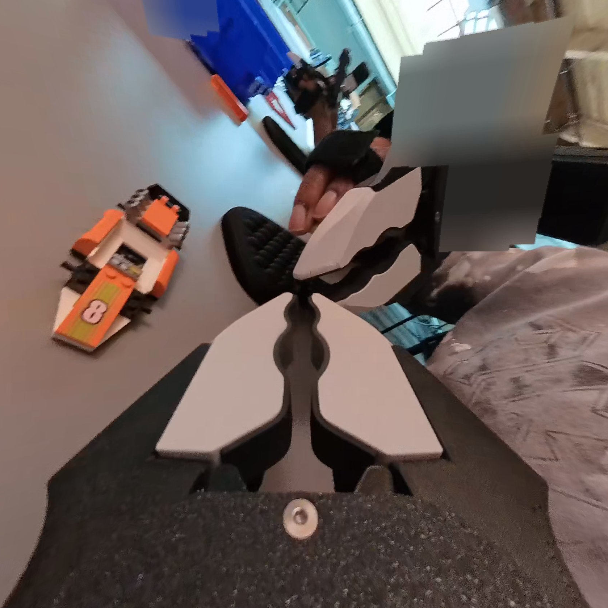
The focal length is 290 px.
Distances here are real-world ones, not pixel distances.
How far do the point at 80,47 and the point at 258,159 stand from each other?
0.249 meters

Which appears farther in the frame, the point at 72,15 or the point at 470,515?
the point at 72,15

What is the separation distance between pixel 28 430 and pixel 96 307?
0.179ft

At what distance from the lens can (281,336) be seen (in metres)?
0.098

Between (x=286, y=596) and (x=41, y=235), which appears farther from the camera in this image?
(x=41, y=235)

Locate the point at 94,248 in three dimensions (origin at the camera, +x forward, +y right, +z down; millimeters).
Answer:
(150, -107, -28)

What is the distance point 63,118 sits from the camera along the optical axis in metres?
0.202

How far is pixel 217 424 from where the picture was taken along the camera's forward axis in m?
0.067

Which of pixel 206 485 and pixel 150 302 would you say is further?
pixel 150 302

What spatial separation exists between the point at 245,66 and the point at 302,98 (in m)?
0.295

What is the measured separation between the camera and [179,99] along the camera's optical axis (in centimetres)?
36.5

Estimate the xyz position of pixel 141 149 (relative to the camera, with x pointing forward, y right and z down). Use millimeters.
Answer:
(251, -137, -128)

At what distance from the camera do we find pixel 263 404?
73 millimetres

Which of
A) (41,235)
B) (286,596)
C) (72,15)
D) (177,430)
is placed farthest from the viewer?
(72,15)

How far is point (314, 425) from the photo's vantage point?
71 millimetres

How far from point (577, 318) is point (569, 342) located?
3.0cm

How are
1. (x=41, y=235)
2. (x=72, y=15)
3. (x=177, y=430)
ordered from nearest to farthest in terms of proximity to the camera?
(x=177, y=430)
(x=41, y=235)
(x=72, y=15)

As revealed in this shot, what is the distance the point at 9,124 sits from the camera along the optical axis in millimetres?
168

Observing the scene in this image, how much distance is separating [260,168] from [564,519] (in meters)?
0.504

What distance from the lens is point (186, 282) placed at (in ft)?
0.689

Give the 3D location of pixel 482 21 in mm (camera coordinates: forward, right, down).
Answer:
(3972, 2310, -3654)

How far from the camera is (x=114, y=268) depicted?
151 millimetres

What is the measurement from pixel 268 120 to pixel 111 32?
392 mm
